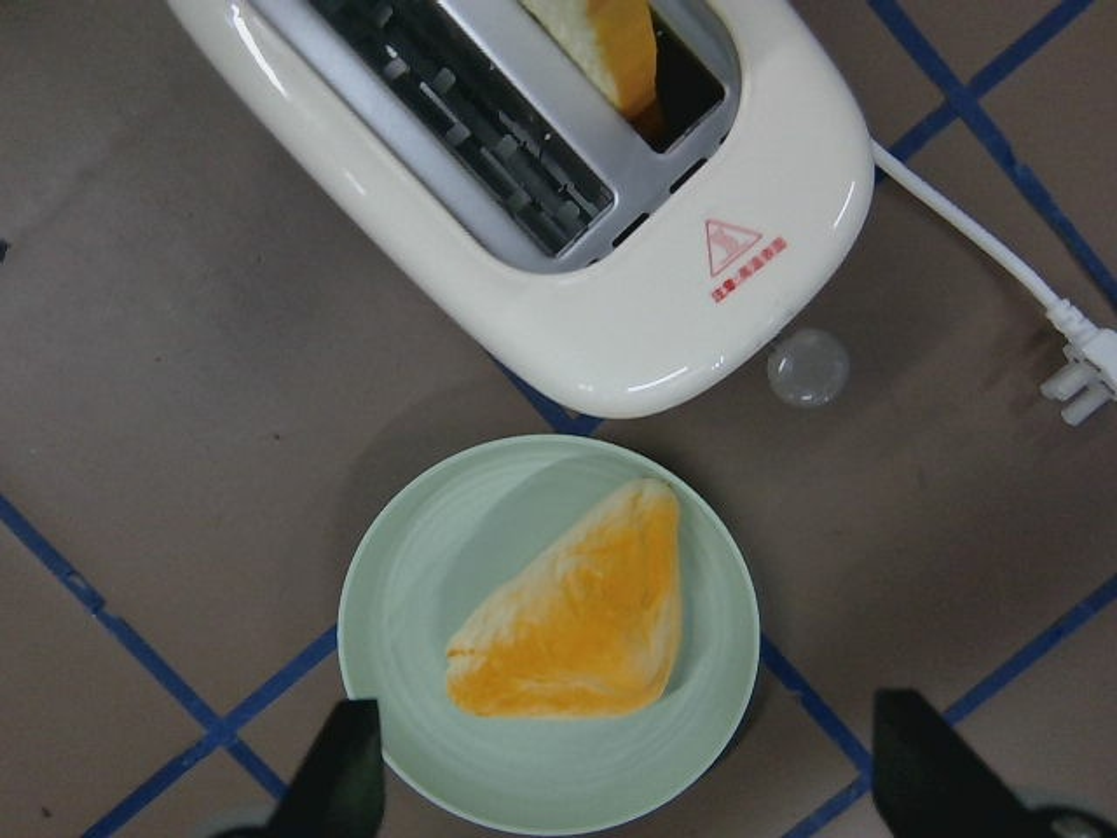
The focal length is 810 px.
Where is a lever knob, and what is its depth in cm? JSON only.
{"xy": [810, 369], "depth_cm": 38.3}
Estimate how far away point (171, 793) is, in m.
0.41
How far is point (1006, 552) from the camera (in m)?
0.39
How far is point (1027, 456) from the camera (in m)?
0.39
